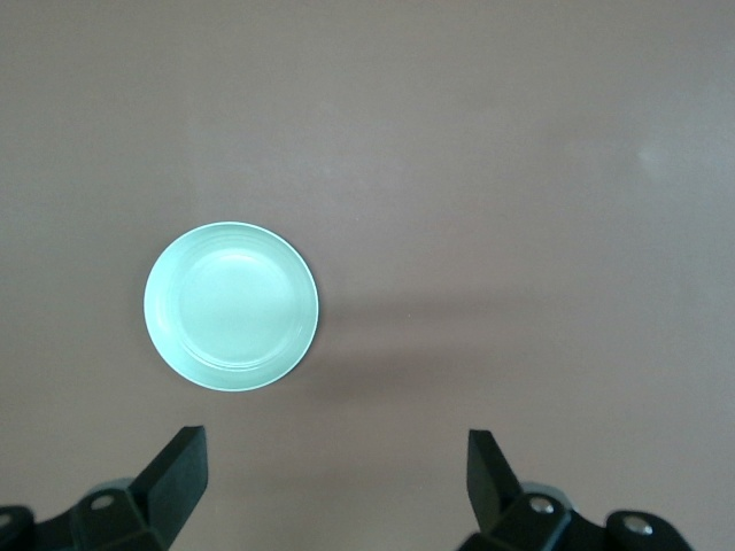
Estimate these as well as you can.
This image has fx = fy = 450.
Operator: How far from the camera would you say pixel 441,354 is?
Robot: ~554 mm
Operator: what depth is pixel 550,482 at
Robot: ~571 mm
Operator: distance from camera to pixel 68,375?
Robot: ~533 mm
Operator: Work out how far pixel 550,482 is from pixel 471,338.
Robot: ~219 mm
